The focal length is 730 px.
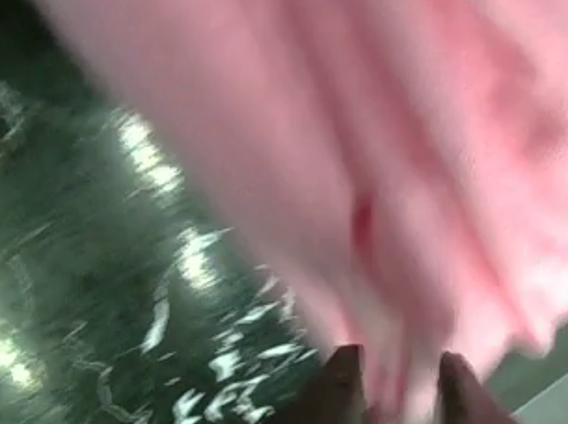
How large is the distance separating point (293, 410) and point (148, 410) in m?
0.12

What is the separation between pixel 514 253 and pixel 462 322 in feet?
0.07

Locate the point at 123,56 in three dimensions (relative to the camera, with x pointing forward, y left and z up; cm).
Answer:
(13.0, 2.6, 2.6)

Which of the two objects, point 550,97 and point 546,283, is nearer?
point 550,97

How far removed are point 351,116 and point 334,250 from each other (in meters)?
0.03

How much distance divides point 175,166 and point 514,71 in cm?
7.4

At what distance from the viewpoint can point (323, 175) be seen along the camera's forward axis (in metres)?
0.15

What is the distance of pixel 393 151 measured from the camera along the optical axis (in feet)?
0.47

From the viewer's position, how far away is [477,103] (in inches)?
5.50

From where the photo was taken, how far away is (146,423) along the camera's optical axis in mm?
228

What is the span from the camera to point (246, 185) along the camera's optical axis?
0.16 meters

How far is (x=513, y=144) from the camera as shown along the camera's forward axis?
14.6cm

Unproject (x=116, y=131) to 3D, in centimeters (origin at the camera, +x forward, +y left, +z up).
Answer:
(14.9, 3.2, 1.5)

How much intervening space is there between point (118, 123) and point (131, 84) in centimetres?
1.5

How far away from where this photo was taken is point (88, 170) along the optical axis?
152 mm

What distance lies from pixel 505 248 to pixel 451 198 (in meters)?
0.02

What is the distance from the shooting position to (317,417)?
111 millimetres

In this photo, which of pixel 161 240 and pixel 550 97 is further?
pixel 161 240

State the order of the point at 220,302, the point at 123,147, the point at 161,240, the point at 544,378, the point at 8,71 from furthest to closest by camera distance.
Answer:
the point at 544,378 > the point at 220,302 > the point at 161,240 > the point at 123,147 > the point at 8,71

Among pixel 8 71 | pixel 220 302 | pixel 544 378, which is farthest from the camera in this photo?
pixel 544 378

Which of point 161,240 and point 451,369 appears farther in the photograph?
point 161,240

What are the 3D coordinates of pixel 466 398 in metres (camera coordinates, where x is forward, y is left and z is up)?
(0.115, -0.030, -0.031)

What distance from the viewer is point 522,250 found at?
0.517ft
